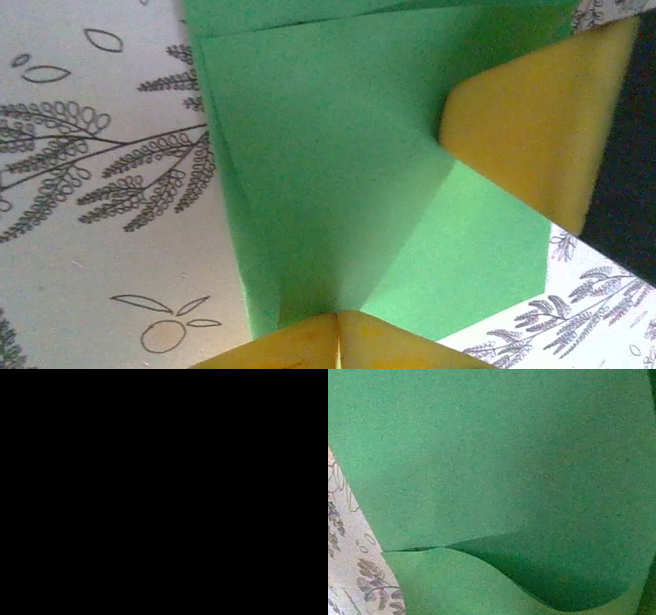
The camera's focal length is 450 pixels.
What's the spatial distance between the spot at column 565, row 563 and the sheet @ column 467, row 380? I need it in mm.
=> 36 millimetres
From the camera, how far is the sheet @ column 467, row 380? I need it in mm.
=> 77 millimetres
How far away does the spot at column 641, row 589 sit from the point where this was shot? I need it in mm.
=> 67 millimetres
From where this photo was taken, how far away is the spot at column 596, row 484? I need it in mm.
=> 66 millimetres
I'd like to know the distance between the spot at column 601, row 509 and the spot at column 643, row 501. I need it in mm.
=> 8 millimetres
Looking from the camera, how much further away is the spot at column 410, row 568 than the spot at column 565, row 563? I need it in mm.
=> 45 millimetres
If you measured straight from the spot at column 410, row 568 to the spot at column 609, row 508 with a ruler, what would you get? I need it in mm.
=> 72 millimetres
